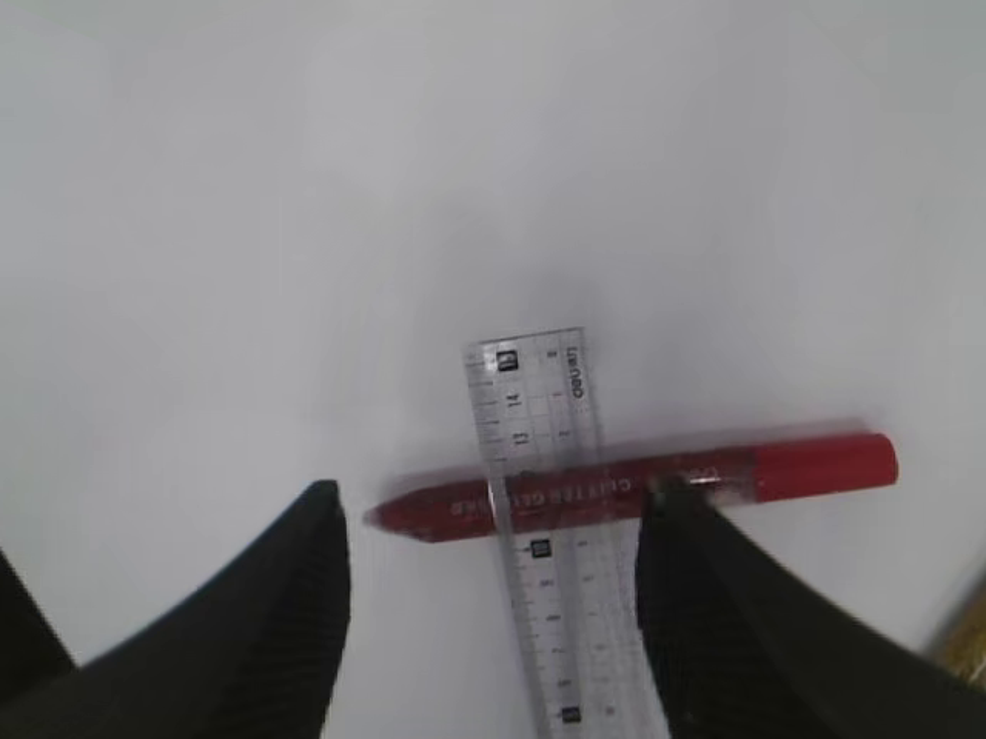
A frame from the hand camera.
1. Along the approach vector, what's the offset from the TCP to the red glue pen at pixel (632,487)? Round it.
approx. 5 centimeters
2. Tell me the sideways distance I'd have to cover to line up with the red glue pen at pixel (632,487). Round it.
right: 4 centimeters
